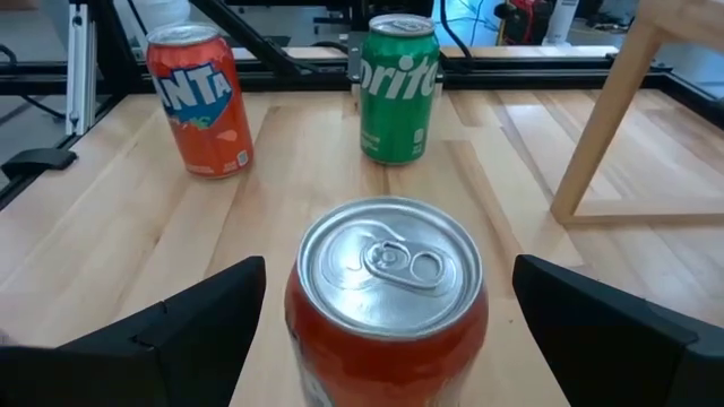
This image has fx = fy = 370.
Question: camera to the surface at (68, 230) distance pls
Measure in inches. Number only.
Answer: 11.5

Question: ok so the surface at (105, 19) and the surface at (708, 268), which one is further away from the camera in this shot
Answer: surface at (105, 19)

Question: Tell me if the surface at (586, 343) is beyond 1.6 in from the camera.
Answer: yes

